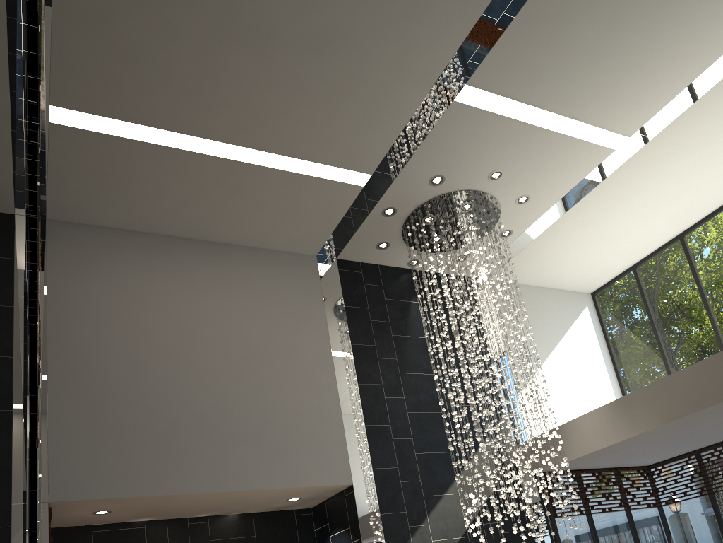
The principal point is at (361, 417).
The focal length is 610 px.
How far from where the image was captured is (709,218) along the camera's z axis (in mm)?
8765

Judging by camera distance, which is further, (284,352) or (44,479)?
(284,352)

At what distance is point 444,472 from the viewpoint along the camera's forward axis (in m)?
7.88

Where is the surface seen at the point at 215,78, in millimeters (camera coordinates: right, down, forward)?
(-1269, -2954, 5300)

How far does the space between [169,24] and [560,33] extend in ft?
11.1

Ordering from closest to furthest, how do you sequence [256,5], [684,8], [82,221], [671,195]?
[256,5] → [684,8] → [82,221] → [671,195]

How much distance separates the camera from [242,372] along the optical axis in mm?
7059

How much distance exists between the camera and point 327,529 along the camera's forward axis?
7.84 meters

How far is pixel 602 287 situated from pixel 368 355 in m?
4.91

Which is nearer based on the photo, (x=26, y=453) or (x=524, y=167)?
(x=26, y=453)

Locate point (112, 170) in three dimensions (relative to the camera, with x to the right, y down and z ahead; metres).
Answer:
(-2.50, -2.49, 6.12)

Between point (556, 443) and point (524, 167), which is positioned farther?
point (556, 443)

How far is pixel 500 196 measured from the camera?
756 cm

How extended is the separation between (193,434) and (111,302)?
171cm

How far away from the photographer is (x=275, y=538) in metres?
7.91

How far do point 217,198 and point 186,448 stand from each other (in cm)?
279

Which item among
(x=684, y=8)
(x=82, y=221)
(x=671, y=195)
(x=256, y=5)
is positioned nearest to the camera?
(x=256, y=5)

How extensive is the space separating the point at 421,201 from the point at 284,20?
9.49 feet

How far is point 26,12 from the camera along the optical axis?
4.51 metres

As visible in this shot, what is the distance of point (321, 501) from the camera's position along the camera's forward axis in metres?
7.96

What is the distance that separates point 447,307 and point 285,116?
3270 mm

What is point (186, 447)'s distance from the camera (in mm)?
6462

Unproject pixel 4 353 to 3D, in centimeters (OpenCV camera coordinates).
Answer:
(-350, -63, 596)
